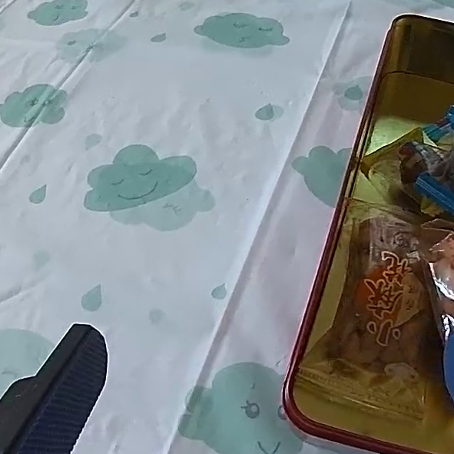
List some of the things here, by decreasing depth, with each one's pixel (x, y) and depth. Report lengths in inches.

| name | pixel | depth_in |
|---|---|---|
| yellow snack packet | [382, 167] | 10.1 |
| brown snack packet | [380, 348] | 7.4 |

